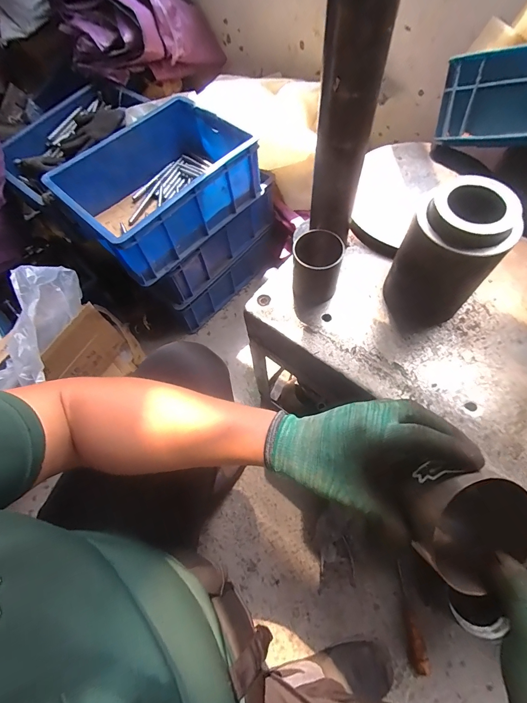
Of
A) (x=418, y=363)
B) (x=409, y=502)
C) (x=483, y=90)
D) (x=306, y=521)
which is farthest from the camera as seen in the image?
(x=306, y=521)

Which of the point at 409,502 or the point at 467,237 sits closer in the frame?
the point at 409,502

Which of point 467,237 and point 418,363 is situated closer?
point 467,237

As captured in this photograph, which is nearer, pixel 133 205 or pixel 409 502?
pixel 409 502

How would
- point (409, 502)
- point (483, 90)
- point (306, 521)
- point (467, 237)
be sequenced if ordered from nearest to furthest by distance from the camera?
point (409, 502)
point (467, 237)
point (483, 90)
point (306, 521)

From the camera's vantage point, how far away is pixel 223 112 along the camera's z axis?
0.91 metres

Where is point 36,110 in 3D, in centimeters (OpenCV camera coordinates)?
(-75.3, -80.1, 111.6)

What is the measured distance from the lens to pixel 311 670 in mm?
601

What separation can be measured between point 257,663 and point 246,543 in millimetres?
410

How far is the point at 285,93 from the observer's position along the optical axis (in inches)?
31.57

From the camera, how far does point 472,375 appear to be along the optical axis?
18.00 inches

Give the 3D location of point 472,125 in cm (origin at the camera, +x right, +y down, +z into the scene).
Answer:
(34.7, -37.6, 55.8)

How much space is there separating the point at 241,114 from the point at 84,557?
101.2 centimetres

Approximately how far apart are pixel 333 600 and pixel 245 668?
0.45 m

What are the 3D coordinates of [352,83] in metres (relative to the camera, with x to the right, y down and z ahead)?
(0.090, -0.273, 0.342)

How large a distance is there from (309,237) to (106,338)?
0.56 meters

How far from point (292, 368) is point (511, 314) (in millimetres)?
338

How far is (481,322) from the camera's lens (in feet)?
1.60

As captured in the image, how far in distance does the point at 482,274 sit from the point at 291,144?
70.2 centimetres

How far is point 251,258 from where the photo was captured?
100.5cm

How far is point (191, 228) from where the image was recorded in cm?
75.9

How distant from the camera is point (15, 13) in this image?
1038mm

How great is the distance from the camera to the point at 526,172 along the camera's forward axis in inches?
23.49
